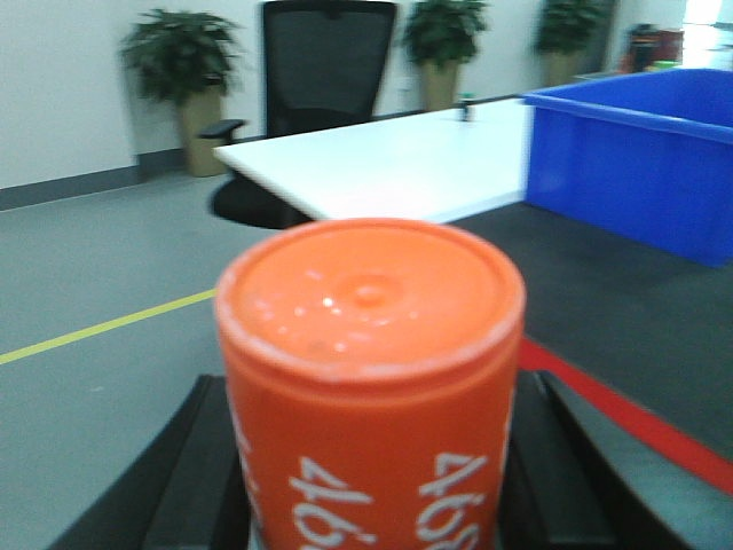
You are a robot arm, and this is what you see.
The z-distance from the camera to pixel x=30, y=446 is 165 cm.
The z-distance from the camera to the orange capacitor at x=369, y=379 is 7 cm.
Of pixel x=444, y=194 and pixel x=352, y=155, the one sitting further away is pixel x=352, y=155.
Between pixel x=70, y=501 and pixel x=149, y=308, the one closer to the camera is pixel x=70, y=501.
